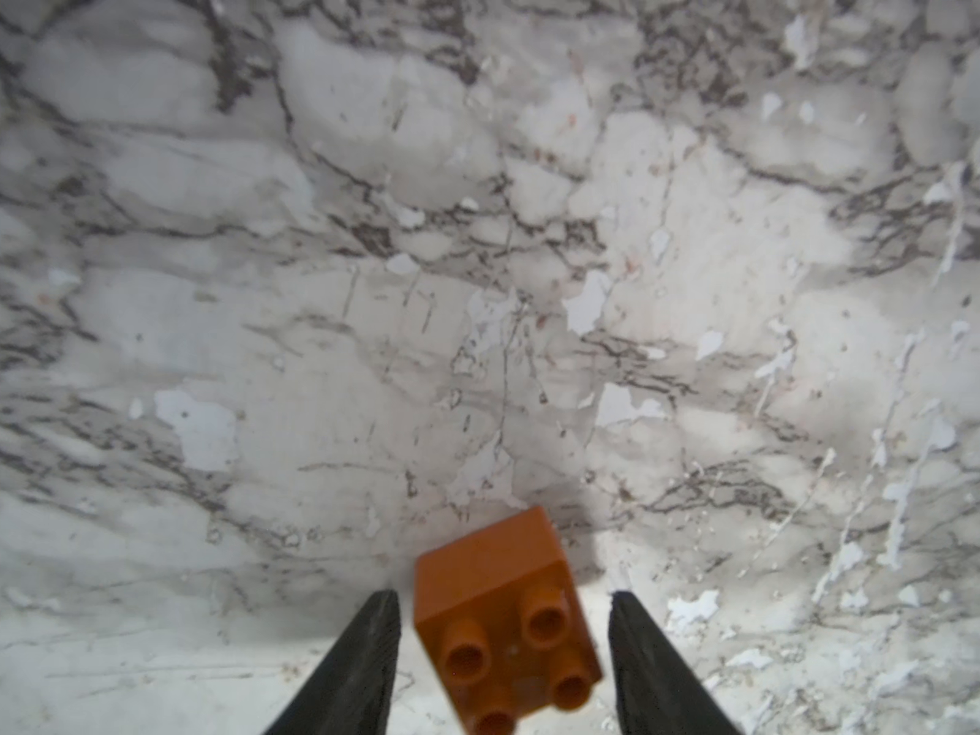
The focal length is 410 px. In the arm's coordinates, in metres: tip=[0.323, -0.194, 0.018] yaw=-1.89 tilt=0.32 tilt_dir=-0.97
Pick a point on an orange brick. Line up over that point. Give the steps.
Orange brick: at (505, 629)
Going straight down, the gripper lands at: (497, 608)
Gap right in the image ≈ -0.001 m
Gap up in the image ≈ 0.007 m, ignoring height (the point only appears below the landing spot because of the viewpoint)
Image right, in the arm's axes = (cos(yaw), sin(yaw)) = (cos(-1.89), sin(-1.89)) = (-0.314, -0.949)
Image up, in the arm's axes = (-sin(yaw), cos(yaw)) = (0.949, -0.314)
Move = gap right · image right + gap up · image up = -0.001 · (-0.314, -0.949) + 0.007 · (0.949, -0.314) = (0.007, -0.001) m
Target = tip + move = (0.323, -0.194) + (0.007, -0.001) = (0.330, -0.195) m
Length of the move = √(0.007² + (-0.001)²) = 0.007 m
Lined up to begin with (within 0.02 m)? 0.007 < 0.02, so yes
